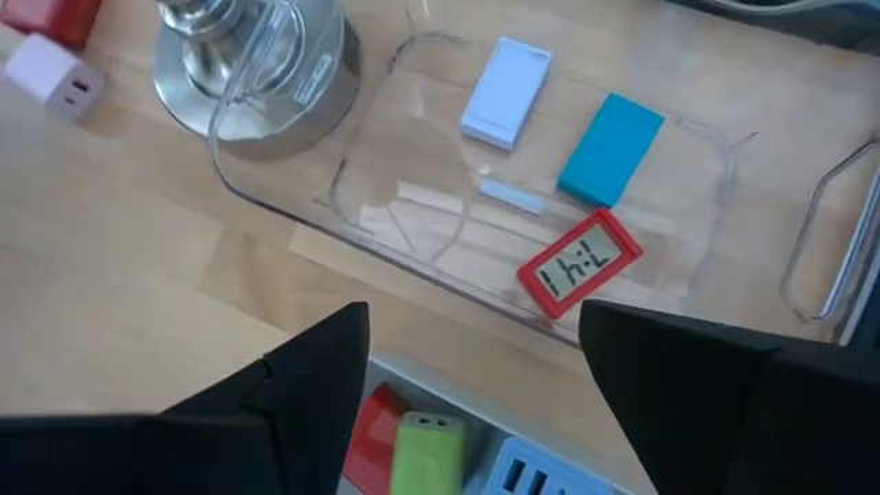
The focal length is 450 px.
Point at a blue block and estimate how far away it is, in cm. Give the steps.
Pixel: (609, 153)
Edge pixels: (582, 200), (637, 105)
Span in the image = √((637 − 582)² + (200 − 105)²) = 110 px
True span ≈ 6.4 cm
Depth = focal length × true span ÷ span in the image = 450 × 6.4 ÷ 110 = 26.2 cm
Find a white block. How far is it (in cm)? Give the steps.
Pixel: (514, 74)
Edge pixels: (484, 140), (527, 45)
Span in the image = √((527 − 484)² + (140 − 45)²) = 104 px
True span ≈ 6.4 cm
Depth = focal length × true span ÷ span in the image = 450 × 6.4 ÷ 104 = 27.7 cm
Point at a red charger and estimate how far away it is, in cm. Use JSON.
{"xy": [74, 22], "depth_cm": 31.9}
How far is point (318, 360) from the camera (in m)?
0.072
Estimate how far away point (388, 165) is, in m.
0.289
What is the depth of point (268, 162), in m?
0.299
